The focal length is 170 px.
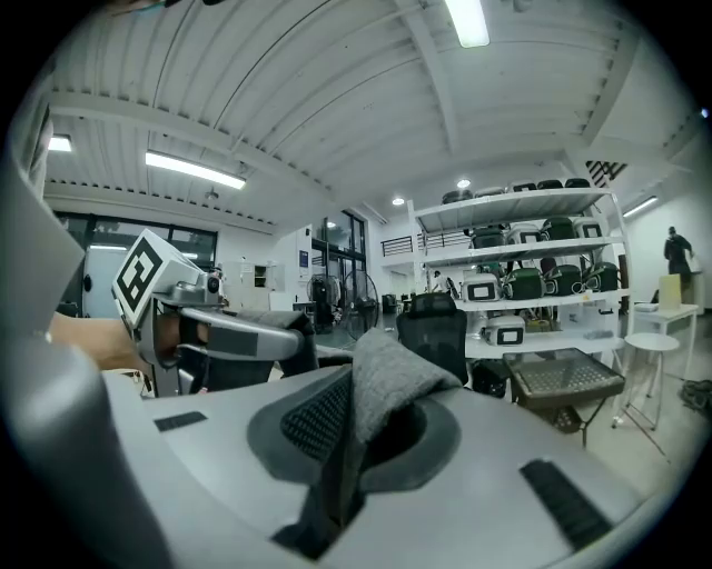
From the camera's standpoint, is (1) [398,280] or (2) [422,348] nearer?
(2) [422,348]

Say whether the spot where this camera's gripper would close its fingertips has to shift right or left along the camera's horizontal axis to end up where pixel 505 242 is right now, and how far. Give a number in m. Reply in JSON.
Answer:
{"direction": "right", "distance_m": 1.316}

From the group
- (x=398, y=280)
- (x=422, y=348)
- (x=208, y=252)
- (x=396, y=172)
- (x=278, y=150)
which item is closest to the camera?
(x=422, y=348)

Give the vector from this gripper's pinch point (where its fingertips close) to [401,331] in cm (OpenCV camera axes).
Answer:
(31.4, 30.3, 108.5)

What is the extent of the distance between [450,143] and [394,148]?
2.229ft

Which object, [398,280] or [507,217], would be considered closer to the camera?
[507,217]

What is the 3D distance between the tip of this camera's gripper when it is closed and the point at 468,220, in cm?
195.2

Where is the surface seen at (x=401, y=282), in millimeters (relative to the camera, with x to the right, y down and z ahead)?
(2022, -28, 7985)

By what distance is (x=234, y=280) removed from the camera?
261.4 cm

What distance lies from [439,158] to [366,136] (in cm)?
97.7

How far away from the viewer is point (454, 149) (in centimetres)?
149.5

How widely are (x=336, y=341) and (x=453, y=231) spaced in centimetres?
286.9

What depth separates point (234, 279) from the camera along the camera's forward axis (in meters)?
2.616

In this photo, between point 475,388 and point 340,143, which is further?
point 340,143

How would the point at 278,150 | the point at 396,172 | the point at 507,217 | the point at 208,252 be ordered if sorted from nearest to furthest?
the point at 507,217
the point at 278,150
the point at 396,172
the point at 208,252

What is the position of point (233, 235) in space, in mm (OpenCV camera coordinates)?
(-2697, -1037, 3028)

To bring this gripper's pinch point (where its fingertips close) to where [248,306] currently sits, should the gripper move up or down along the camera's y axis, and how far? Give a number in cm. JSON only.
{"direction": "down", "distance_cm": 37.2}

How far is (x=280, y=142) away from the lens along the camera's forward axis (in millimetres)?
1505

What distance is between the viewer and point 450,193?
1.433 meters

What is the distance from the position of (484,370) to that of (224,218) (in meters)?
4.731

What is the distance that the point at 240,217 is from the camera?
3.054 meters

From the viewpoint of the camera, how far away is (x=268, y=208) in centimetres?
296.4

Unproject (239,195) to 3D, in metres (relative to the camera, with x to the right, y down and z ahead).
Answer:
(-2.065, -1.531, 2.348)

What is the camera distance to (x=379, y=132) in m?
1.516

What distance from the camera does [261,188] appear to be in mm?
2313

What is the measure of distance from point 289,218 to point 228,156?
6.889ft

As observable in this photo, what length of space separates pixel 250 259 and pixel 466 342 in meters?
4.082
